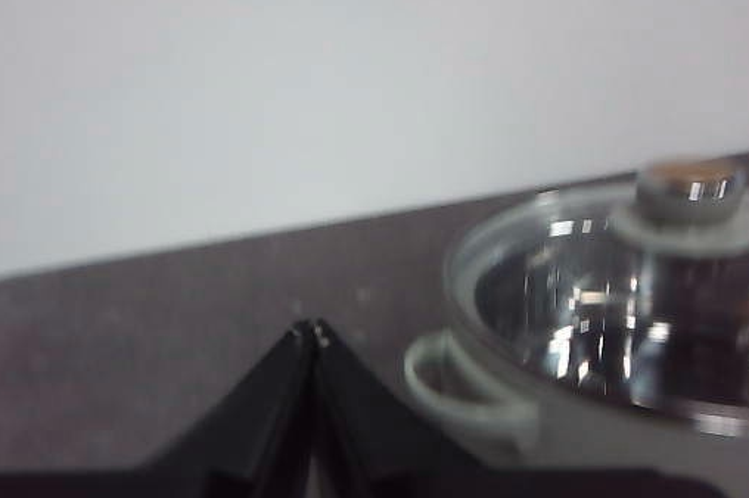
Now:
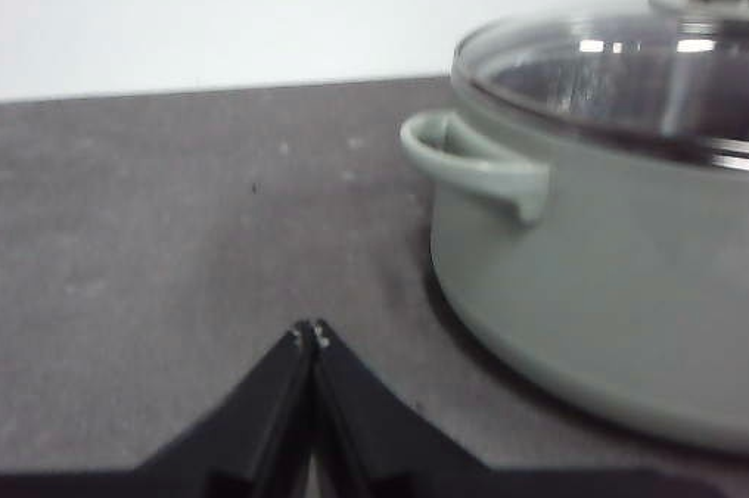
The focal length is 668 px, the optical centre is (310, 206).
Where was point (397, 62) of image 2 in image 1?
[395, 195]
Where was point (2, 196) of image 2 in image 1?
[38, 388]
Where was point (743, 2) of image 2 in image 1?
[691, 231]
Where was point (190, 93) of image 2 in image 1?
[204, 245]
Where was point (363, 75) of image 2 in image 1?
[365, 210]
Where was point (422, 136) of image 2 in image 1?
[423, 362]
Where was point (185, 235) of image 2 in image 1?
hidden
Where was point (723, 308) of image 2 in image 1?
out of view
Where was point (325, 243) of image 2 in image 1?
hidden
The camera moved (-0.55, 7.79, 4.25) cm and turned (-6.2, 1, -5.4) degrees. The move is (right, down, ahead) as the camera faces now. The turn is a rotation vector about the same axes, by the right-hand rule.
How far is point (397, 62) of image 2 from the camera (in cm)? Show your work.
Match in image 1: (395, 195)
Lens distortion: small
Without the rotation = (395, 195) rotated by (6.2, -1, 5.4) degrees = (388, 130)
Disparity in y = 130 - 62 = 68 px
Pixels from centre = 130 - 206 = -76 px
Depth = (focal length * move down - pixels from centre * move ahead) / disparity = (668 * 7.79 - (-76) * 4.25) / 68 = (5203.72 - (-323)) / 68 = 5526.72 / 68 = 81.3 cm
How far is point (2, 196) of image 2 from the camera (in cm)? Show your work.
Match in image 1: (38, 388)
Lens distortion: small
Without the rotation = (38, 388) rotated by (6.2, -1, 5.4) degrees = (18, 287)
Disparity in y = 287 - 196 = 91 px
Pixels from centre = 287 - 206 = 81 px
Depth = (focal length * move down - pixels from centre * move ahead) / disparity = (668 * 7.79 - 81 * 4.25) / 91 = (5203.72 - 344.25) / 91 = 4859.47 / 91 = 53.4 cm
